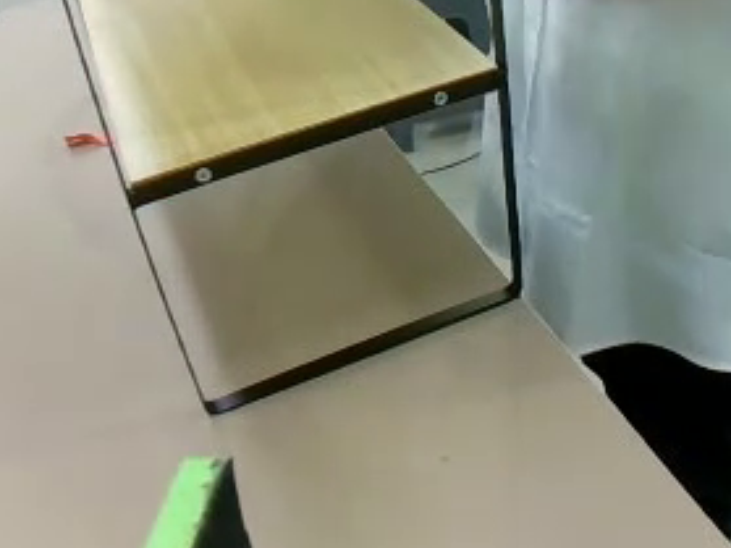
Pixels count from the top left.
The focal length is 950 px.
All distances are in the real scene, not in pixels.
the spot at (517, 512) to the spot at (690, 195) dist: 276 mm
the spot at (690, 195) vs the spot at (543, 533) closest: The spot at (543, 533)
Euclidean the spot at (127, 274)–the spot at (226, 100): 214 mm
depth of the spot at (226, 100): 495 mm
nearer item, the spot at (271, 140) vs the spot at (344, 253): The spot at (271, 140)
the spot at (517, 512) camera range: 459 mm
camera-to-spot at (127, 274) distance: 663 mm
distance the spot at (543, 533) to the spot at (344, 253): 264 mm
